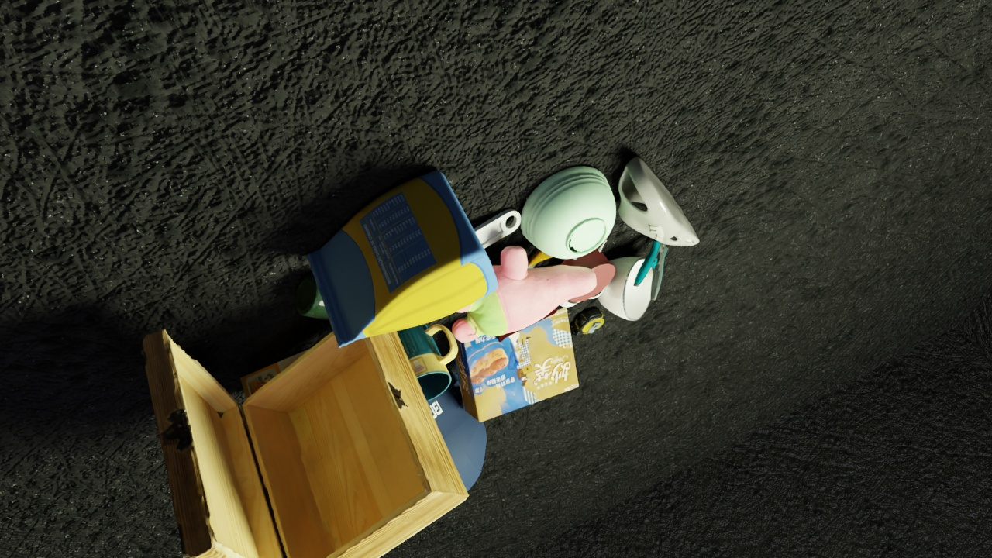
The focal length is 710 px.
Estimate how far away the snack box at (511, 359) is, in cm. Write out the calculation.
Opposite edges: (460, 388), (573, 347)
Real size ≈ 21.3 cm
Apparent size = √((573 − 460)² + (388 − 347)²) = 120 px
Distance = focal length × real size ÷ apparent size = 710 × 21.3 ÷ 120 = 126.0 cm
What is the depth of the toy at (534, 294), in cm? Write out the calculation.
Opposite edges: (457, 339), (594, 270)
Real size ≈ 23.4 cm
Apparent size = √((594 − 457)² + (339 − 270)²) = 153 px
Distance = focal length × real size ÷ apparent size = 710 × 23.4 ÷ 153 = 108.6 cm
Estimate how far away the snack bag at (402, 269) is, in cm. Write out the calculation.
Opposite edges: (322, 300), (472, 225)
Real size ≈ 20.8 cm
Apparent size = √((472 − 322)² + (300 − 225)²) = 168 px
Distance = focal length × real size ÷ apparent size = 710 × 20.8 ÷ 168 = 87.9 cm
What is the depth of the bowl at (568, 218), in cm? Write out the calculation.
Opposite edges: (521, 213), (617, 213)
Real size ≈ 14.2 cm
Apparent size = 617 − 521 = 96 px
Distance = focal length × real size ÷ apparent size = 710 × 14.2 ÷ 96 = 105.0 cm
